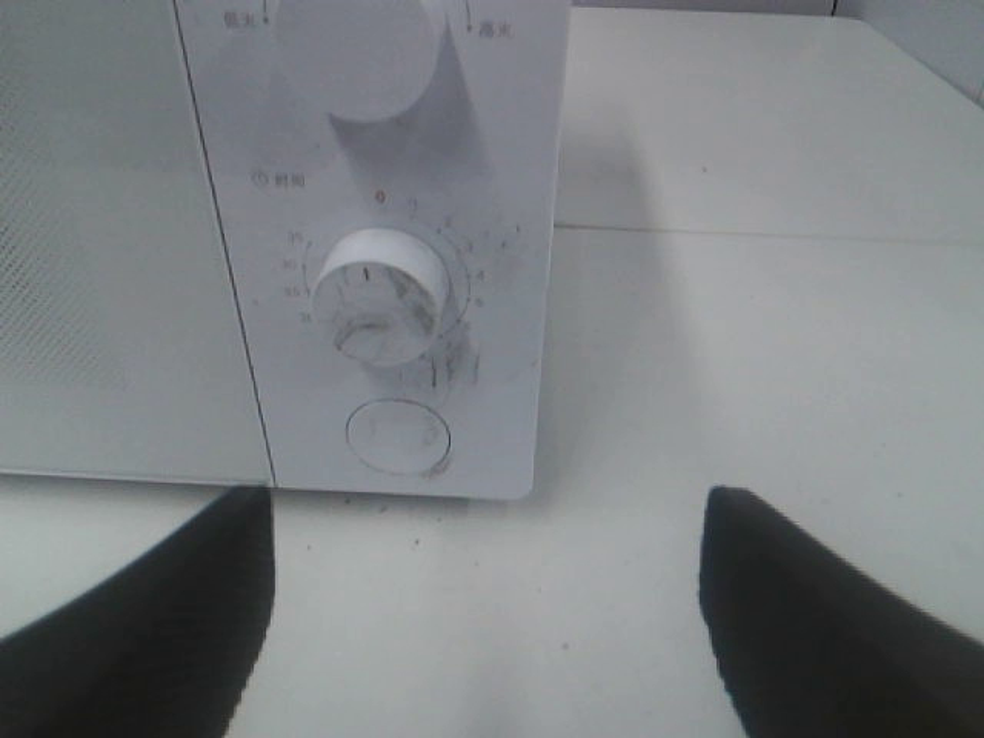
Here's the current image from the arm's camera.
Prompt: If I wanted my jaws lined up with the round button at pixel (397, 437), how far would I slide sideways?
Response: left: 0.030 m

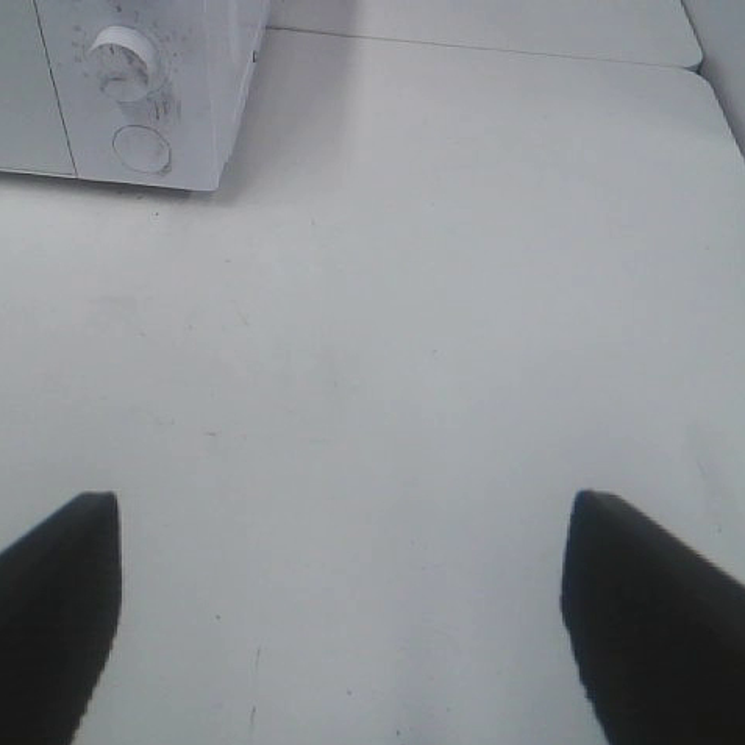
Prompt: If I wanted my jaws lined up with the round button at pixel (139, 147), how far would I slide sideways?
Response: left: 0.122 m

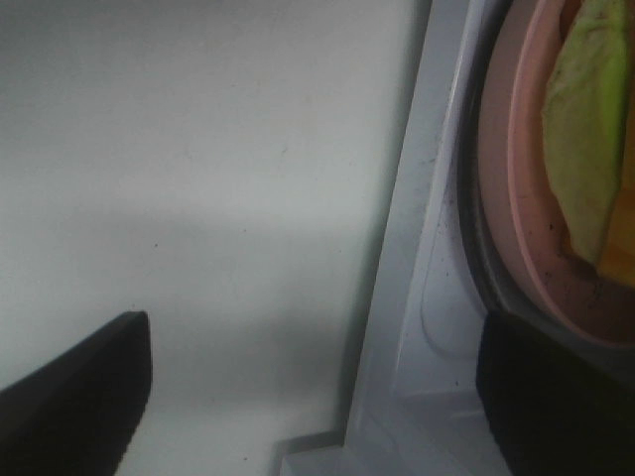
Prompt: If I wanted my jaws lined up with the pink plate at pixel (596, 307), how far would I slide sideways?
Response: right: 0.142 m

